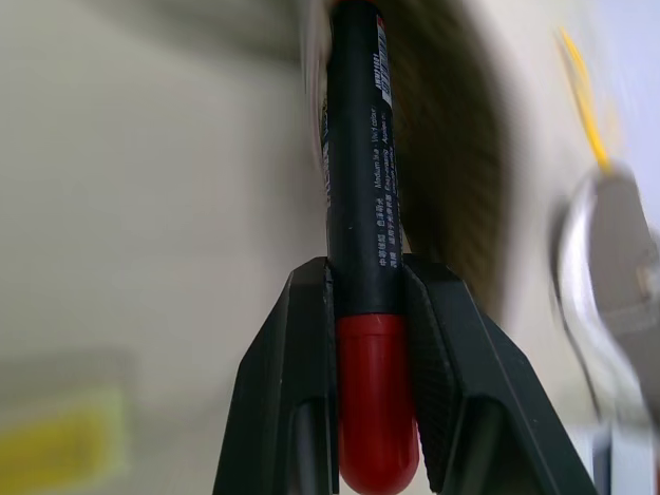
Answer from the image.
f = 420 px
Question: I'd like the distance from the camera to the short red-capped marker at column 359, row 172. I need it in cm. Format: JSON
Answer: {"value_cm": 9.6}

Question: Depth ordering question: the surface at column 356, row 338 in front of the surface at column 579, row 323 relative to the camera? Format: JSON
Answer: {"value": true}

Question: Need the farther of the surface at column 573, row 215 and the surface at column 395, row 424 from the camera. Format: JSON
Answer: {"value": "surface at column 573, row 215"}

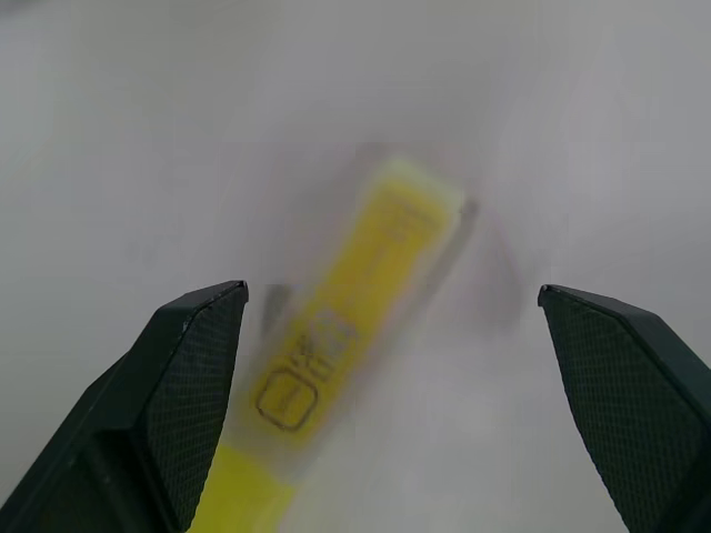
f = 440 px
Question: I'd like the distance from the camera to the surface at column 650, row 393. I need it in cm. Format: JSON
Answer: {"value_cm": 6.4}

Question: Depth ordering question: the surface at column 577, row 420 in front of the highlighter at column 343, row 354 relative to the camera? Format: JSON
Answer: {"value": true}

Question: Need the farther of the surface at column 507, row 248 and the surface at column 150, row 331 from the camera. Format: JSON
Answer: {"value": "surface at column 507, row 248"}

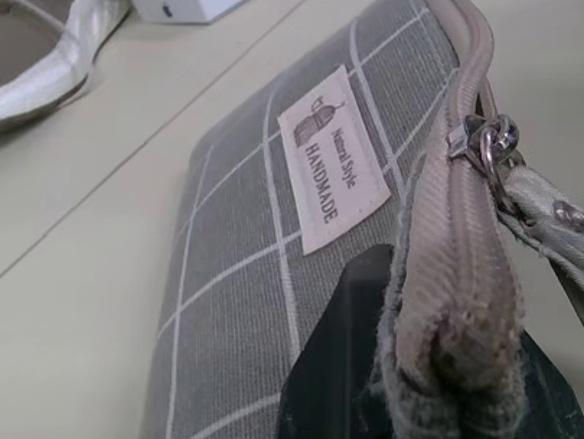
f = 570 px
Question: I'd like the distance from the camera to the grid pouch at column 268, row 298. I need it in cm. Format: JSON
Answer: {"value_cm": 12.7}

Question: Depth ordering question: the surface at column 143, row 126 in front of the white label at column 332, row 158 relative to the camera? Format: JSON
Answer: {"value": false}

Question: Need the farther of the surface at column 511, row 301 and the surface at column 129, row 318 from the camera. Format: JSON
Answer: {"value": "surface at column 129, row 318"}

